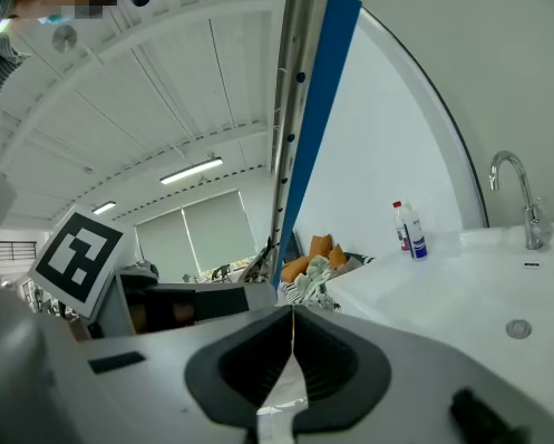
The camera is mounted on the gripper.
**What's the distance to the surface at [363, 108] from the camera position?**
around 74 cm

**Which sits closer to the camera, the surface at [159, 215] or the surface at [361, 107], in this frame?**
the surface at [361, 107]

**Depth estimate for the surface at [221, 272], please.**
around 431 cm

**Estimate, in the real 3D scene, the distance from the surface at [361, 107] to the surface at [268, 202].**
around 377 cm

**How far apart are the surface at [405, 298] and the surface at [159, 215] in real space, point to point?**
around 549 cm

**Depth to the surface at [405, 298], please.**
around 31 cm

